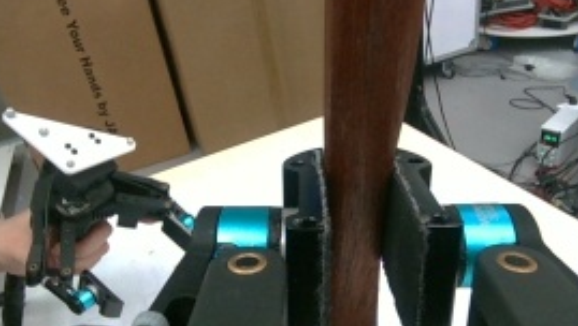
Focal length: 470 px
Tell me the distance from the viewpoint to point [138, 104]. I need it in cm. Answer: 201.5
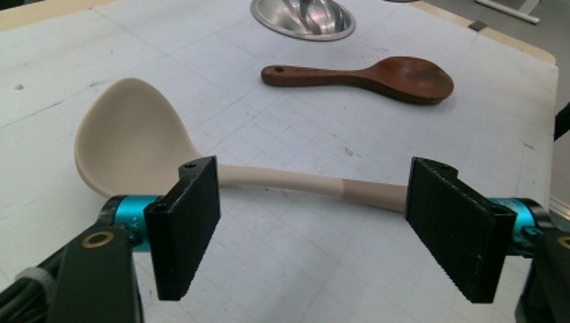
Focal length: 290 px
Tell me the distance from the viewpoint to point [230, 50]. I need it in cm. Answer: 32.5
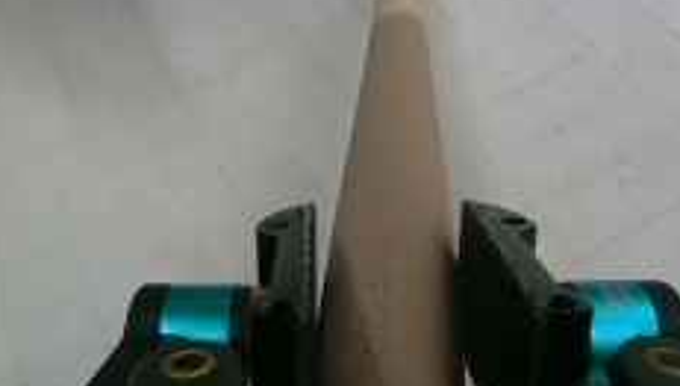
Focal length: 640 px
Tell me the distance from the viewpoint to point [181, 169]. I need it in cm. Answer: 20.0
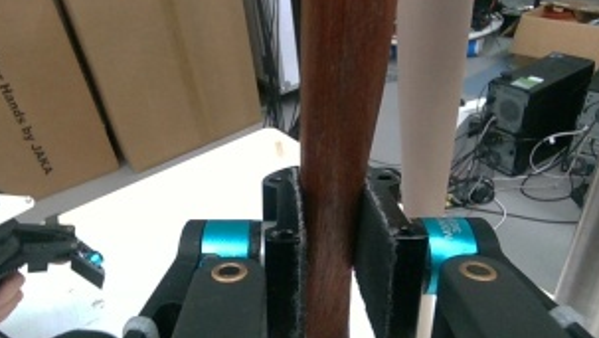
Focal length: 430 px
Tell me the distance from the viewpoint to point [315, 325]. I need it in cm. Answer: 11.0
